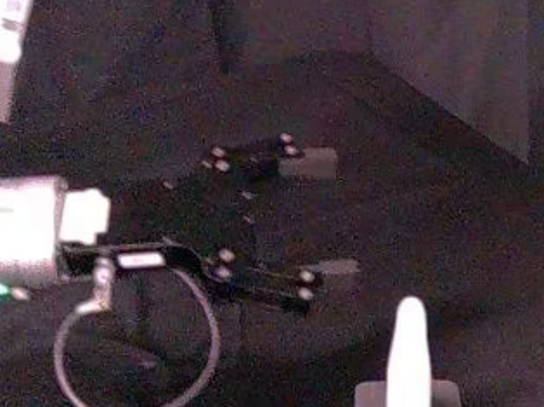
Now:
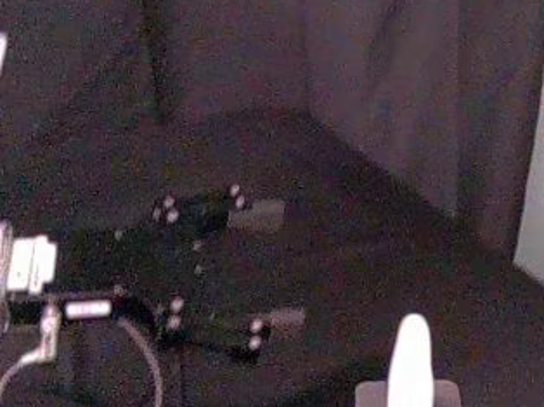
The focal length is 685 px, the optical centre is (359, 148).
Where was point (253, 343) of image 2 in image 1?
[304, 294]
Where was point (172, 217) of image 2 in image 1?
[222, 167]
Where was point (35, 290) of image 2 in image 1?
[88, 242]
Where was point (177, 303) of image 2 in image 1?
[226, 255]
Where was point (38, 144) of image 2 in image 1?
[106, 96]
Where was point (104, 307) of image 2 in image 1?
[156, 258]
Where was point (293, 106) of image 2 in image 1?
[356, 49]
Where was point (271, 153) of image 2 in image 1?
[332, 97]
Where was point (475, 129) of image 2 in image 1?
out of view
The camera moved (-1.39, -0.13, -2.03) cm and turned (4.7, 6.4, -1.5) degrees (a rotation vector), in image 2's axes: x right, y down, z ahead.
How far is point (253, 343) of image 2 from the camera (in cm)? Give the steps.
In image 1: (304, 294)
Lens distortion: small
Without the rotation = (304, 294) rotated by (-4.7, -6.4, 1.5) degrees = (219, 354)
Shift in x = 219 - 253 = -34 px
Pixels from centre = 219 - 359 = -140 px
Depth = (focal length * move right - pixels from centre * move ahead) / shift = (685 * (-1.39) - (-140) * (-2.03)) / (-34) = (-952.15 - 284.2) / (-34) = -1236.35 / (-34) = 36.4 cm
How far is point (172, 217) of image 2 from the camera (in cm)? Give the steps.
In image 1: (222, 167)
Lens distortion: small
Without the rotation = (222, 167) rotated by (-4.7, -6.4, 1.5) degrees = (138, 220)
Shift in x = 138 - 172 = -34 px
Pixels from centre = 138 - 359 = -221 px
Depth = (focal length * move right - pixels from centre * move ahead) / shift = (685 * (-1.39) - (-221) * (-2.03)) / (-34) = (-952.15 - 448.63) / (-34) = -1400.78 / (-34) = 41.2 cm
